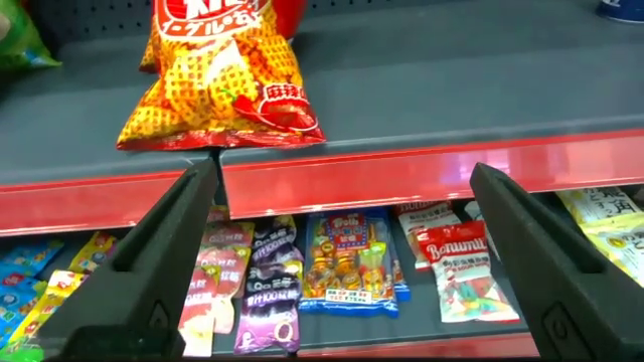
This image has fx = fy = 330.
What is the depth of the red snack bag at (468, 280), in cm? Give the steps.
Physical size ~ 16.0 cm
Endpoints: (451, 225), (480, 319)
Size in pixels = sqrt((480 - 451)**2 + (319 - 225)**2) = 98 px
Depth = focal length * physical size / size in pixels = 330 * 16.0 / 98 = 53.9 cm
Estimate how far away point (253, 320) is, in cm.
53.8
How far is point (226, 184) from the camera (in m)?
0.23
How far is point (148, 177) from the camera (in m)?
0.23
